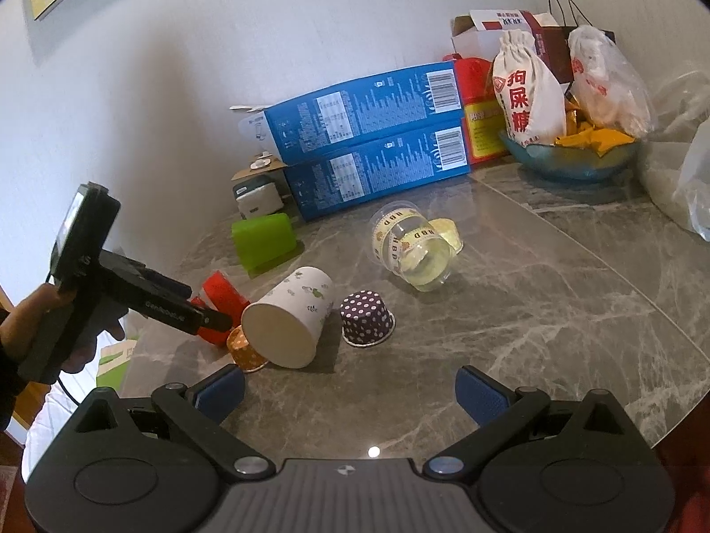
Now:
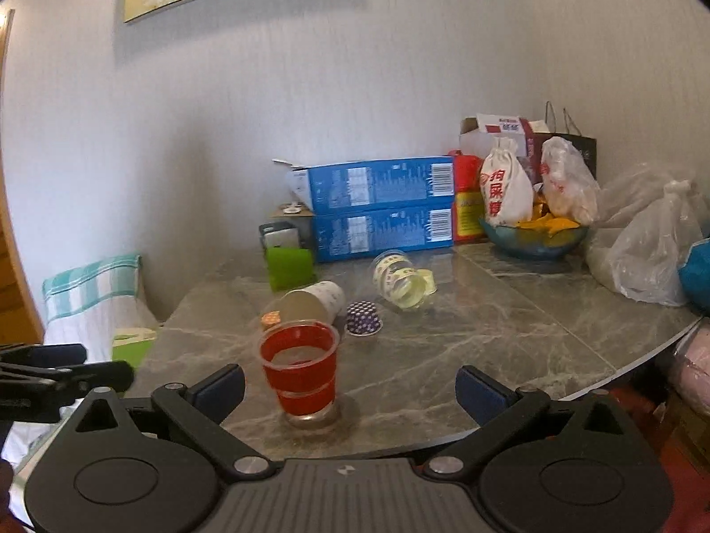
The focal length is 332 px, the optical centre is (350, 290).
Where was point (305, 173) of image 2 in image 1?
[262, 116]
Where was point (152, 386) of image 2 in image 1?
hidden
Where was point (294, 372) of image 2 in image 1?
hidden
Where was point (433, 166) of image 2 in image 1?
[429, 76]
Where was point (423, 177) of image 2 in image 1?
[418, 91]
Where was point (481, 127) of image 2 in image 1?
[478, 25]
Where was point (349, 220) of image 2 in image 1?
[332, 162]
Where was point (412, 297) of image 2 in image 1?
[431, 265]
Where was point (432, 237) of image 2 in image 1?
[442, 165]
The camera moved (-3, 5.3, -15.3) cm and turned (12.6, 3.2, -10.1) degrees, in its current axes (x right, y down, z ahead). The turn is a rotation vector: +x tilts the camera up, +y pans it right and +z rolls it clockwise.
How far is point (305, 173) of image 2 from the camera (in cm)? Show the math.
Match in image 1: (262, 116)
Lens distortion: too large to triangulate
Estimated depth ≈ 64.2 cm
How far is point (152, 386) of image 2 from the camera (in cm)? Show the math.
Match in image 1: hidden, so can't triangulate
Estimated depth ≈ 35.7 cm
